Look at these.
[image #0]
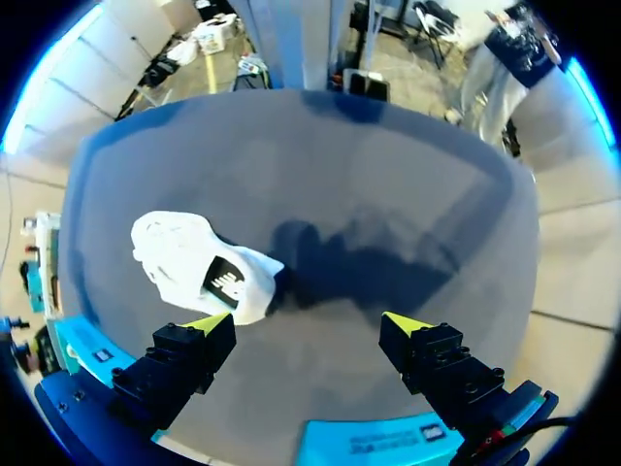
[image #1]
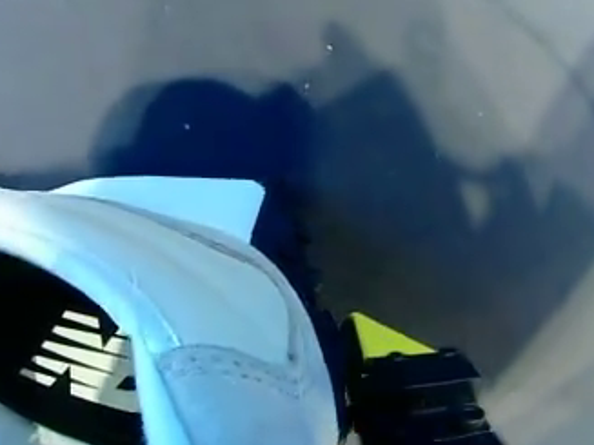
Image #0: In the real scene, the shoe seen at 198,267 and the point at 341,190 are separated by 23.4 cm, point to point.
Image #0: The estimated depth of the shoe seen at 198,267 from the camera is 21.9 cm.
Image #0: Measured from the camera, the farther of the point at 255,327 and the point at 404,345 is the point at 255,327.
